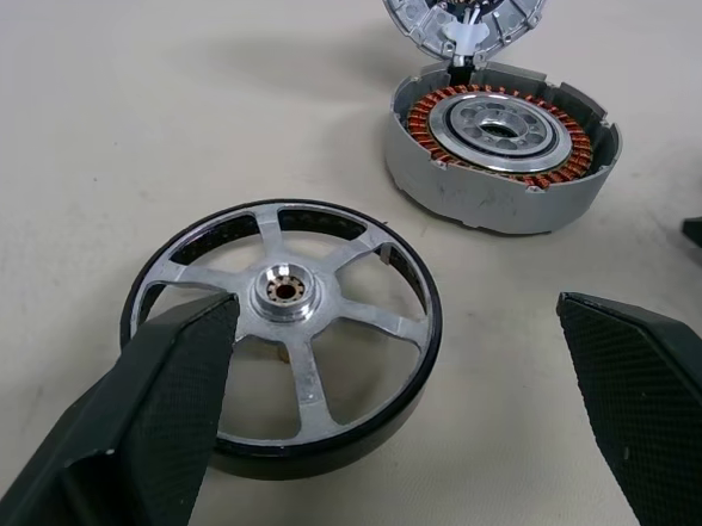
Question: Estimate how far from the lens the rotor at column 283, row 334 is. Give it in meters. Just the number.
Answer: 0.118

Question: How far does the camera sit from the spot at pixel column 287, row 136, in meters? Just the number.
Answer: 0.210

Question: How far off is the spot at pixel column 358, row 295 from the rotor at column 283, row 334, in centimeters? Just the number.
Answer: 4.2

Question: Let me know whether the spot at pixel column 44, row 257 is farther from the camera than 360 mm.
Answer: no

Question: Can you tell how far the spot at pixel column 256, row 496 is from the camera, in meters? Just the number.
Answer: 0.113

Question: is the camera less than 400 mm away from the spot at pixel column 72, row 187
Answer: yes

